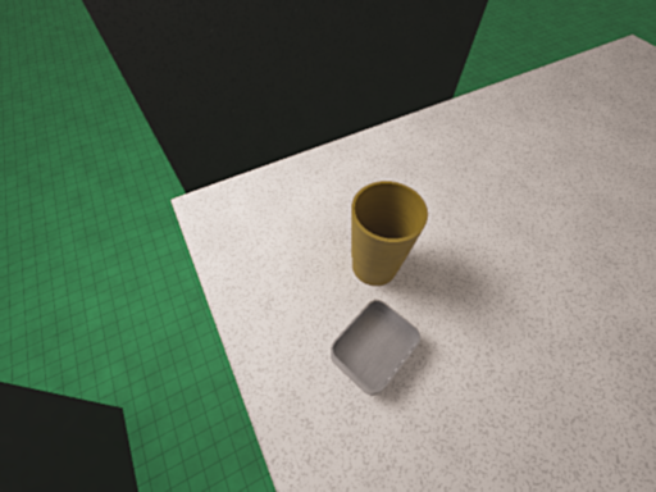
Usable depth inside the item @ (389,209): 0.088 metres
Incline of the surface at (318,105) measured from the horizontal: 90 deg
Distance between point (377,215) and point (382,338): 0.110 metres
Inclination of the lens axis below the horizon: 58 deg
